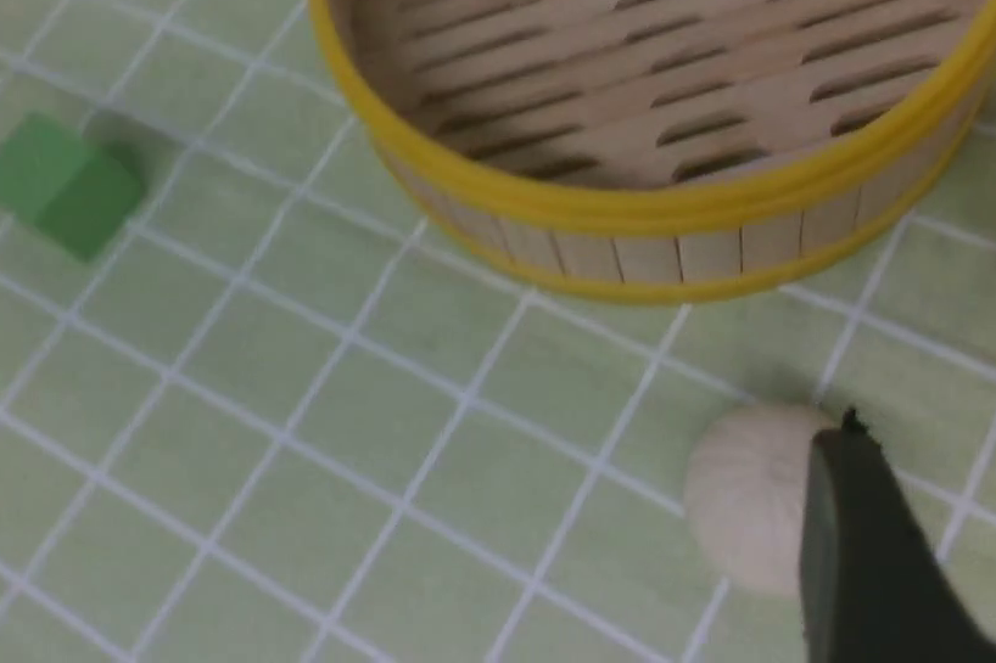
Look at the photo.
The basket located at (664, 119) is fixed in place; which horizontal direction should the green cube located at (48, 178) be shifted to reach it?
right
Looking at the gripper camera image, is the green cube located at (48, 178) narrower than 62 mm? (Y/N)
Y
